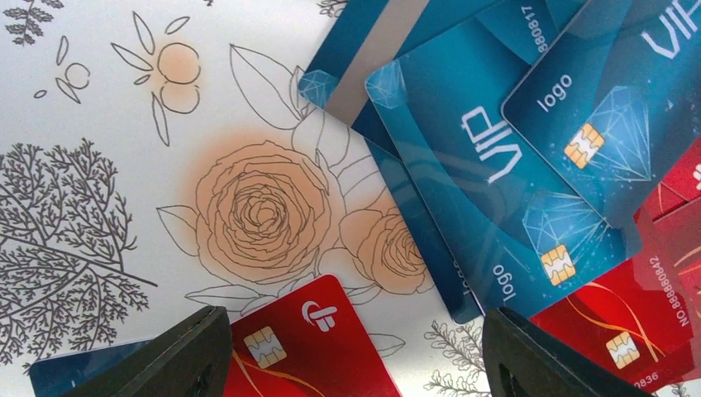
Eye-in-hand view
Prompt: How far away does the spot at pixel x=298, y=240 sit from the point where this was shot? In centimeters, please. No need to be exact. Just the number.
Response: 10

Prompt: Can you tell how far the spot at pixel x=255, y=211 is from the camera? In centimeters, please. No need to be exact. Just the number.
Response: 10

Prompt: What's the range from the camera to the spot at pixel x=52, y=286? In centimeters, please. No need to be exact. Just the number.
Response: 9

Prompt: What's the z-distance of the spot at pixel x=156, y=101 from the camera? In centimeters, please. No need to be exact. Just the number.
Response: 9

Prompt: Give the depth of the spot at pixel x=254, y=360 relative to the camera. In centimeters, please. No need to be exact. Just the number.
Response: 10

